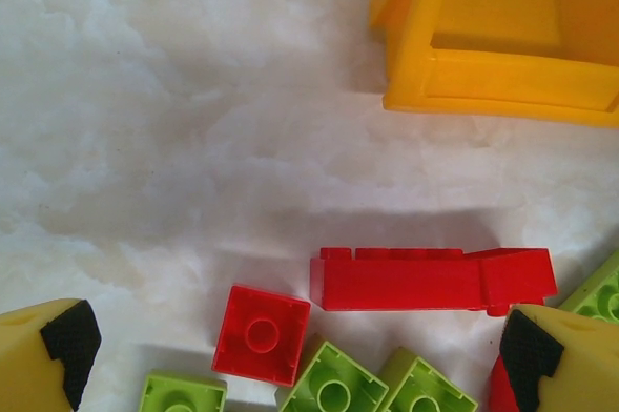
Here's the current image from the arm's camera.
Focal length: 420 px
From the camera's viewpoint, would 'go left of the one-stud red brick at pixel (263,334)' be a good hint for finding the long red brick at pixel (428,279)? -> No
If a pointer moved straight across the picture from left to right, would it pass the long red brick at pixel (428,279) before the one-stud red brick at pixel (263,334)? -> No
